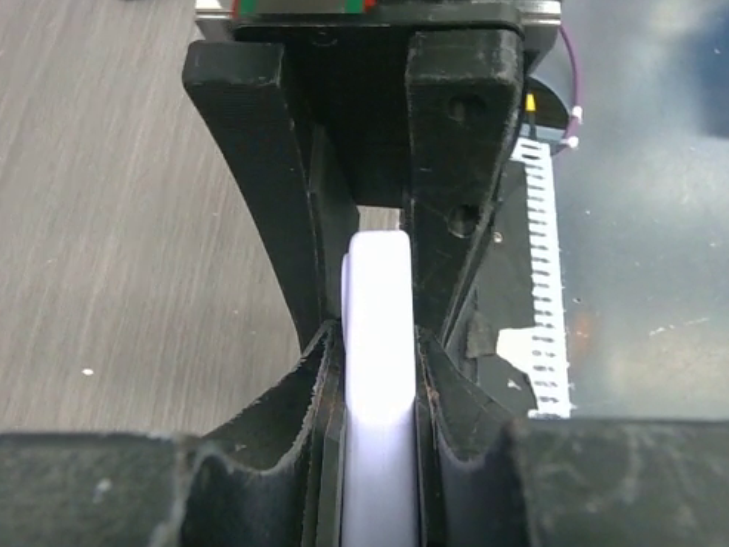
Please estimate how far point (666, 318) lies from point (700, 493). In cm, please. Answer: 46.2 centimeters
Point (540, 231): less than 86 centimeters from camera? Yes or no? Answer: yes
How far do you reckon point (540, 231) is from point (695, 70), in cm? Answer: 27.8 centimeters
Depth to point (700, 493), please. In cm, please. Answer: 3.1 centimeters
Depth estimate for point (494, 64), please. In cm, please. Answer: 10.9 centimeters
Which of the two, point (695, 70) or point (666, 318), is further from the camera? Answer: point (695, 70)
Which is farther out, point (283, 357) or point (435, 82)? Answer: point (283, 357)
